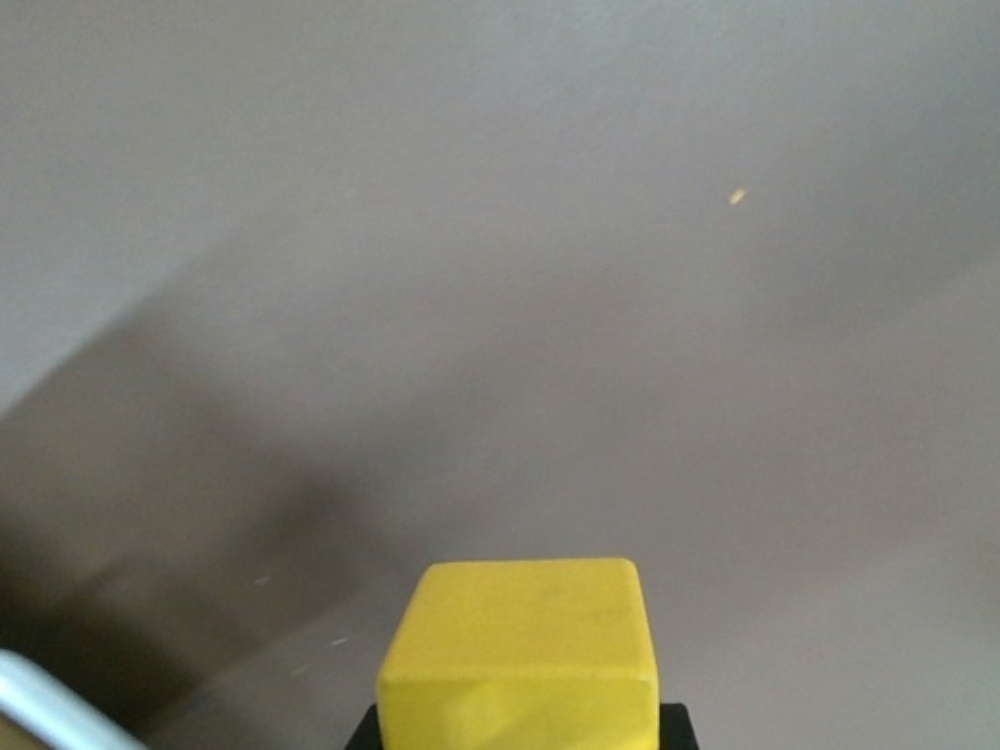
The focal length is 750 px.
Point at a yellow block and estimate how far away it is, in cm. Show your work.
Location: (519, 677)
Edges: (382, 731), (657, 724)
Size in pixels = √((657 - 382)² + (731 - 724)²) = 275 px
Actual size ≈ 4.6 cm
Distance from the camera = focal length × actual size / size in pixels = 750 × 4.6 / 275 = 12.5 cm
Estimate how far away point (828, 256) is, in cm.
35.1
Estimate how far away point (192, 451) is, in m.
0.375
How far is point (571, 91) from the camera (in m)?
0.318
